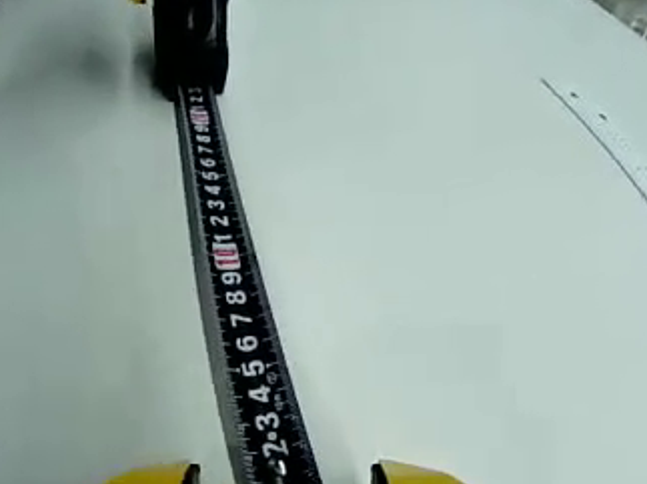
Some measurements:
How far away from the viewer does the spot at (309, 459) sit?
12.4 cm.
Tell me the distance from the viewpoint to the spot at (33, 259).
16.9 cm.
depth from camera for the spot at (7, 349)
14.1 cm.
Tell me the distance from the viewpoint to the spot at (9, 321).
14.8 cm.
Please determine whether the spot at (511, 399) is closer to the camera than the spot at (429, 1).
Yes.
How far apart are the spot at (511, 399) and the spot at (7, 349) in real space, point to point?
22.0 cm.
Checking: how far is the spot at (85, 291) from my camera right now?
16.4 cm.
